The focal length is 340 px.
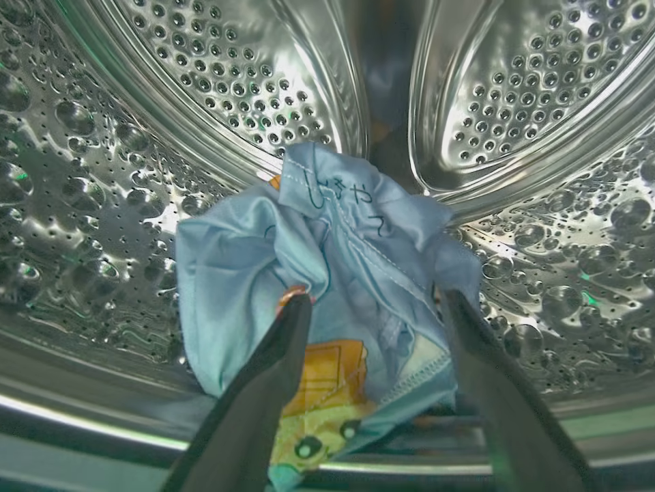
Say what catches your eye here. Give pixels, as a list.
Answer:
- crumpled light blue garment (240, 260)

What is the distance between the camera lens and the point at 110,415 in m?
0.125

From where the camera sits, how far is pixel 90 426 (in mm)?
119

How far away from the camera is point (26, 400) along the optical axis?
11.7 centimetres

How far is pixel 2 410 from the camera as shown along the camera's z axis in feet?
0.370

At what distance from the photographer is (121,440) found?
4.72 inches

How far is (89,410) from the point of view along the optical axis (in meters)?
0.124
